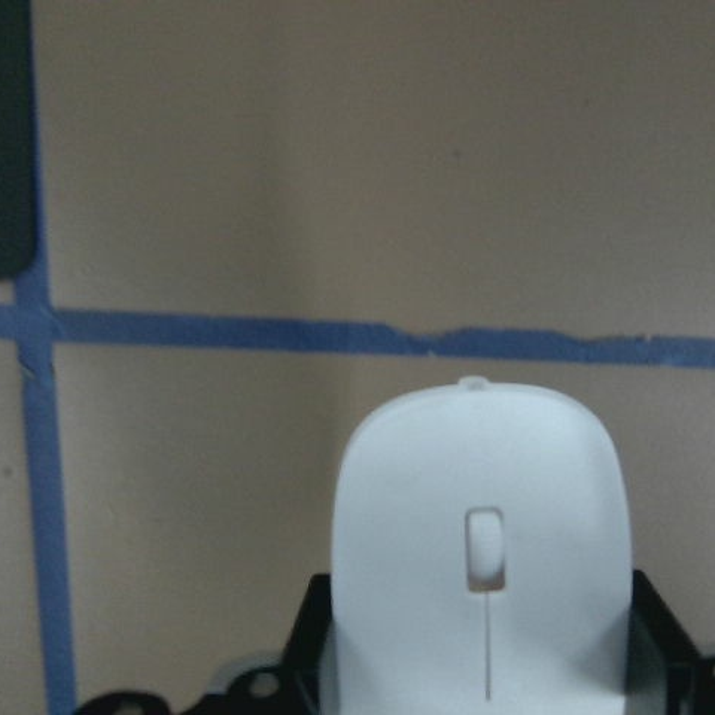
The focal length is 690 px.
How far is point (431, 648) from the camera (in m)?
0.13
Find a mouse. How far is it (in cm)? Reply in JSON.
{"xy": [483, 565], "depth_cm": 13.3}
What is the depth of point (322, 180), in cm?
19.4
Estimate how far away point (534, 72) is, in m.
0.19
